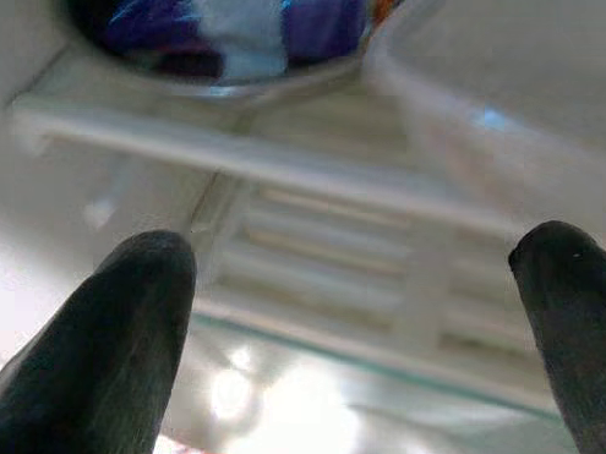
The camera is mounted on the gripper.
Is the package at (231, 11) at a shallower depth than pixel (288, 269)? (Y/N)
Y

Is pixel (255, 241) set back farther from the camera than pixel (108, 356)? (Y/N)
Y

depth of pixel (356, 353)
A rough figure will do.
277 mm

What's the camera depth reading for pixel (369, 225)? A rough figure will do.
312 mm

